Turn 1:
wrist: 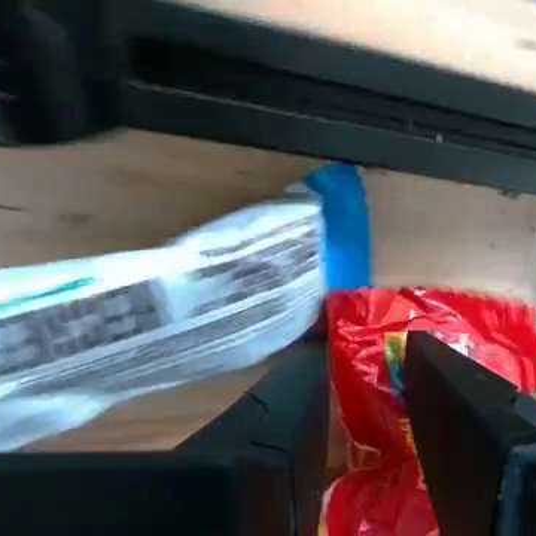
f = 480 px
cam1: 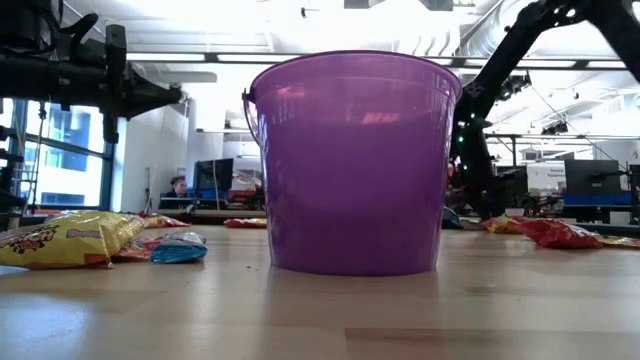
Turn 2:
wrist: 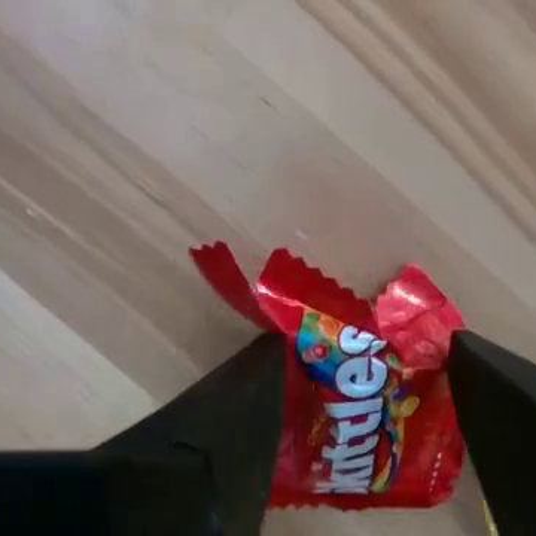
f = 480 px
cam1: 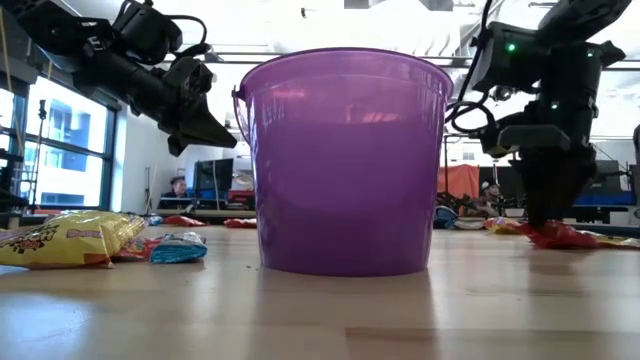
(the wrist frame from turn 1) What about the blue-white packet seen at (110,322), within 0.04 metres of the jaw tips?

no

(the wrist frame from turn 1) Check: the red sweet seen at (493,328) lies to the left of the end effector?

no

